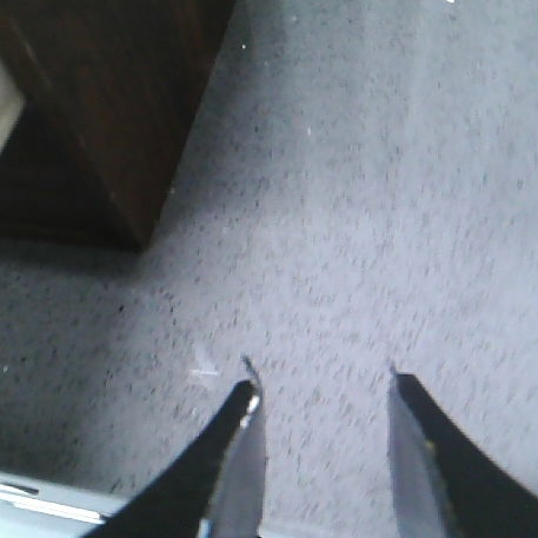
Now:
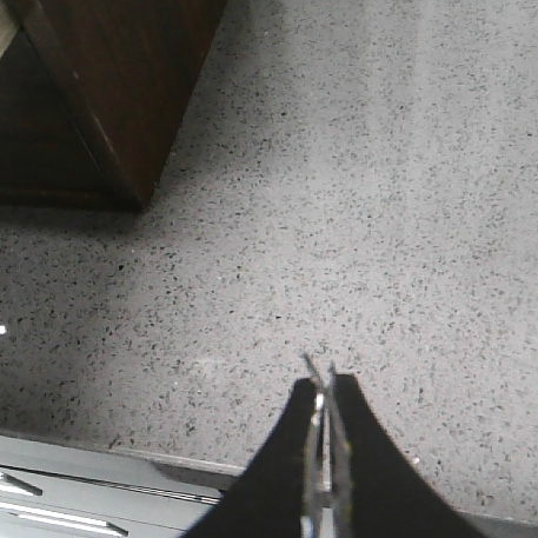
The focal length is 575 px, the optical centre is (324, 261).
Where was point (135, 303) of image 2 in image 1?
[136, 345]
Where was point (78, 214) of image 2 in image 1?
[79, 251]
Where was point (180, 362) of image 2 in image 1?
[179, 407]
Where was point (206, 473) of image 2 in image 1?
hidden
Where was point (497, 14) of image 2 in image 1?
[493, 53]
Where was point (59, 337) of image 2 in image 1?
[61, 378]
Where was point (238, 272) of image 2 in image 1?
[235, 316]
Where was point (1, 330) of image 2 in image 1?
[5, 369]
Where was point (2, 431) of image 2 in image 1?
[8, 472]
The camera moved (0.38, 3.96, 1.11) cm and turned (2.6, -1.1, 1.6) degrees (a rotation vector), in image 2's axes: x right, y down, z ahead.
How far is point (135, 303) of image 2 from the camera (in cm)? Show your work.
In image 1: (136, 345)
Lens distortion: small
With the camera's turn undone = (136, 345) rotated by (-2.6, 1.1, -1.6) degrees = (149, 376)
Shift in y = 376 − 303 = 73 px
Pixels from centre = 376 − 261 = 115 px
Depth = (focal length × move down − pixels from centre × move ahead) ÷ shift = (575 × 3.96 − 115 × 1.11) ÷ 73 = (2277 − 127.65) ÷ 73 = 2149.35 ÷ 73 = 29.4 cm
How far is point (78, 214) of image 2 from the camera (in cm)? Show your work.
In image 1: (79, 251)
Lens distortion: small
With the camera's turn undone = (79, 251) rotated by (-2.6, 1.1, -1.6) degrees = (92, 284)
Shift in y = 284 − 214 = 70 px
Pixels from centre = 284 − 261 = 23 px
Depth = (focal length × move down − pixels from centre × move ahead) ÷ shift = (575 × 3.96 − 23 × 1.11) ÷ 70 = (2277 − 25.53) ÷ 70 = 2251.47 ÷ 70 = 32.2 cm
